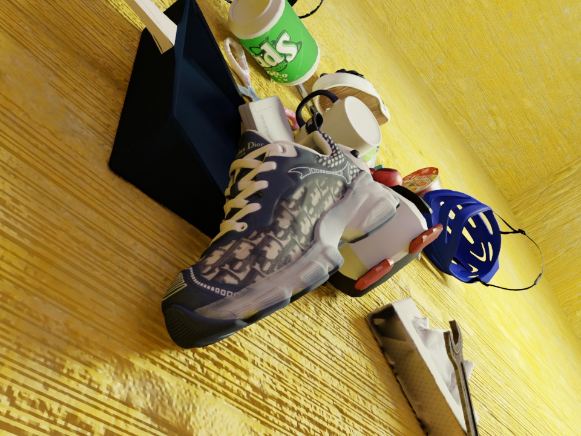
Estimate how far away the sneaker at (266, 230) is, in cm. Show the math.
Edges: (168, 332), (353, 150)
True size parallel to the image plane ≈ 21.0 cm
Size in pixels = sqrt((353 - 168)^2 + (332 - 150)^2) = 260 px
Focal length ≈ 560 px
Distance = focal length * true size / size in pixels = 560 * 21.0 / 260 = 45.2 cm
